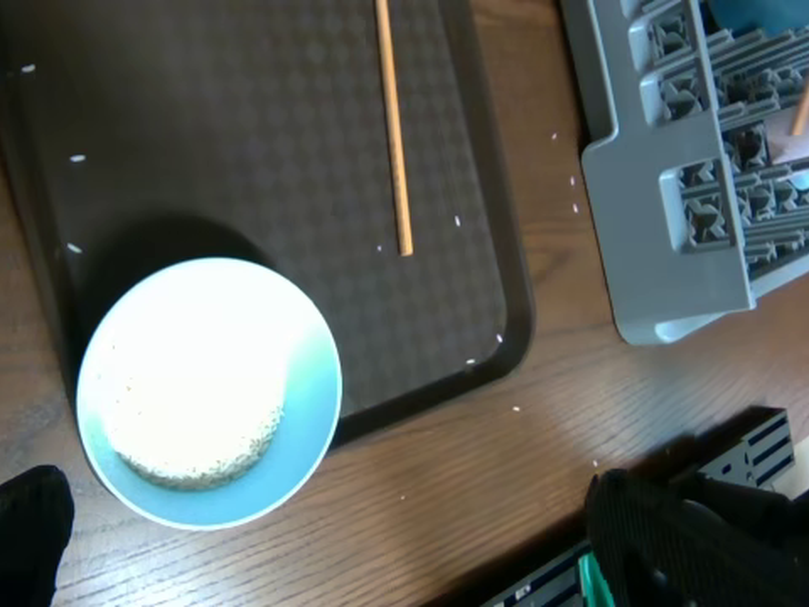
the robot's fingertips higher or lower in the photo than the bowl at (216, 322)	lower
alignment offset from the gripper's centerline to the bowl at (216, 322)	0.059 m left; 0.057 m down
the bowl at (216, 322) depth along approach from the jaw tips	0.172 m
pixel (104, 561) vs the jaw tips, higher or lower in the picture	lower
